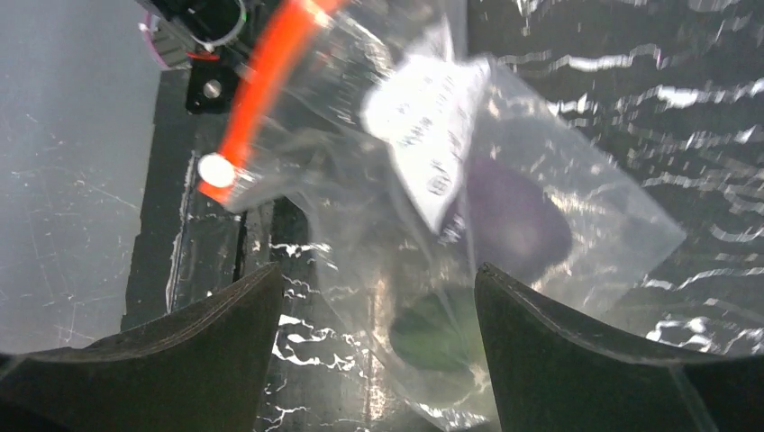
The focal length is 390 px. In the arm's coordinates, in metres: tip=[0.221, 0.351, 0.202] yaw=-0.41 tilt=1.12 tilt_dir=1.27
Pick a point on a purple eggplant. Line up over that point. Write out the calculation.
Purple eggplant: pixel (518, 220)
Where the gripper would land: (425, 292)
Error right in the picture ≈ 0.076 m
Error up in the picture ≈ 0.054 m
Picture right, in the arm's axes = (cos(yaw), sin(yaw)) = (cos(-0.41), sin(-0.41)) = (0.917, -0.399)
Picture up, in the arm's axes = (-sin(yaw), cos(yaw)) = (0.399, 0.917)
Move = error right * picture right + error up * picture up = 0.076 * (0.917, -0.399) + 0.054 * (0.399, 0.917) = (0.091, 0.019) m
New position = tip + move = (0.221, 0.351) + (0.091, 0.019) = (0.312, 0.370) m
Distance to move = sqrt(0.091^2 + 0.019^2) = 0.093 m
Lined up before moving (within 0.02 m)? 0.093 >= 0.02, so no
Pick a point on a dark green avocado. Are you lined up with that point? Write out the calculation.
Dark green avocado: pixel (432, 337)
Where the gripper would land: (425, 292)
Error right in the picture ≈ 0.004 m
Error up in the picture ≈ -0.035 m
Picture right, in the arm's axes = (cos(yaw), sin(yaw)) = (cos(-0.41), sin(-0.41)) = (0.917, -0.399)
Picture up, in the arm's axes = (-sin(yaw), cos(yaw)) = (0.399, 0.917)
Move = error right * picture right + error up * picture up = 0.004 * (0.917, -0.399) + (-0.035) * (0.399, 0.917) = (-0.010, -0.034) m
New position = tip + move = (0.221, 0.351) + (-0.010, -0.034) = (0.211, 0.317) m
Distance to move = sqrt((-0.010)^2 + (-0.034)^2) = 0.035 m
Lined up (within 0.02 m)? 0.035 >= 0.02, so no
